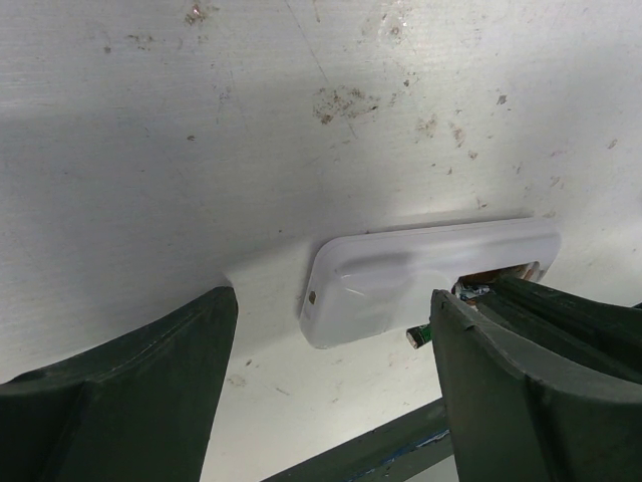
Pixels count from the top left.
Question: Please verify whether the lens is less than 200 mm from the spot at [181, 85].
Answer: yes

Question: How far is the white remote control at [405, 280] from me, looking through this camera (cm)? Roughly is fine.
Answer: ~16 cm

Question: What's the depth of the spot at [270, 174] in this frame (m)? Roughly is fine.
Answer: ~0.13 m

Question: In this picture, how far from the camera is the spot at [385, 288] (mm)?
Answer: ~159 mm

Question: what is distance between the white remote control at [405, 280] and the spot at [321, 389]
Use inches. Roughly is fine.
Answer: ~4 in

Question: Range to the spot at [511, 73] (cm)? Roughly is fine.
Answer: ~15 cm

